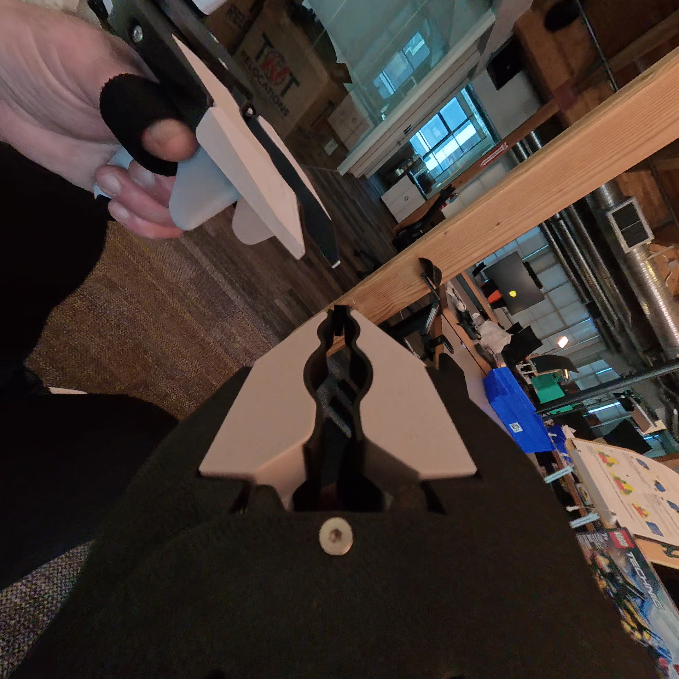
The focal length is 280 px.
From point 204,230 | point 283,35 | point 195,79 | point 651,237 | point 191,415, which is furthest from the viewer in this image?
point 651,237

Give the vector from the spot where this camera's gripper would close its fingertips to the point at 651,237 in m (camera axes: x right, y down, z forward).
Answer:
(4.326, -1.406, 3.801)

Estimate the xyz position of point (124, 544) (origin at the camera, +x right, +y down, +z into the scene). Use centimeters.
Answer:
(-3.9, 3.7, 5.1)

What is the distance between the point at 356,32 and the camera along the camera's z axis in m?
2.89

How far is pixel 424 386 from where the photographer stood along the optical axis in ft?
0.28

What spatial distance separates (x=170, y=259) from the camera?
1.19 m

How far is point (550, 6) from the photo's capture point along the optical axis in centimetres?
376.8

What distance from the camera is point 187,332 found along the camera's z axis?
3.565ft

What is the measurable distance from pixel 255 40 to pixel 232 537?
3.41 metres

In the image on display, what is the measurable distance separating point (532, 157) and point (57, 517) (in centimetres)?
133.6

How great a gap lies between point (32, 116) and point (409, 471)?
23.9cm

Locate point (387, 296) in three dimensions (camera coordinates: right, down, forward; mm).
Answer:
(198, -178, 1170)

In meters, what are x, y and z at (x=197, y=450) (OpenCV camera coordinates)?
(-0.034, 0.026, 0.068)

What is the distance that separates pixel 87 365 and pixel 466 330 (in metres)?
1.35

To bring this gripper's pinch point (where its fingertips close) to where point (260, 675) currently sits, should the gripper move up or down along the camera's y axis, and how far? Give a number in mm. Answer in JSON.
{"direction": "down", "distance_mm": 58}

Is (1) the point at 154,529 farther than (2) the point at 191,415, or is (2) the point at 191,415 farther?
(2) the point at 191,415

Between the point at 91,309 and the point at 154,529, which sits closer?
the point at 154,529

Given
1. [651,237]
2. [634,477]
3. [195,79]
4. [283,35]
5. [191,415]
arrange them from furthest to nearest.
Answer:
[651,237] > [283,35] > [634,477] > [195,79] > [191,415]

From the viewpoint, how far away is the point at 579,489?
211.0 cm

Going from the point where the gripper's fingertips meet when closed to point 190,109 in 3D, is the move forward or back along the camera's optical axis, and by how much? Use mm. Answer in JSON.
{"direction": "back", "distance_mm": 36}

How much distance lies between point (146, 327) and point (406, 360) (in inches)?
43.95

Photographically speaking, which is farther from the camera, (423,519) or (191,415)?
(191,415)

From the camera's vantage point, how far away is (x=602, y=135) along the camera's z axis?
0.79 meters

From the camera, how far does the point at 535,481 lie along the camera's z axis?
2.46 inches

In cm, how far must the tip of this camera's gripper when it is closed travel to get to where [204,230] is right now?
155.5

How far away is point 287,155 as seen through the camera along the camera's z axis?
17.4 cm

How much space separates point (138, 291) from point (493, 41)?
566.3cm
